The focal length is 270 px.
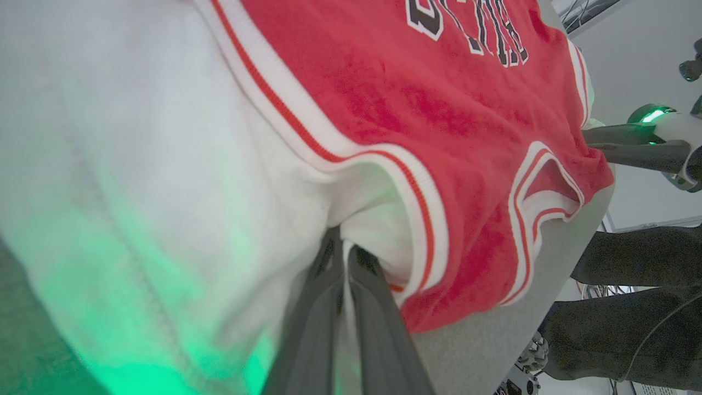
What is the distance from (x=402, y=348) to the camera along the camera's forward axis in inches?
2.27

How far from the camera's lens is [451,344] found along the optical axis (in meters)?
0.128
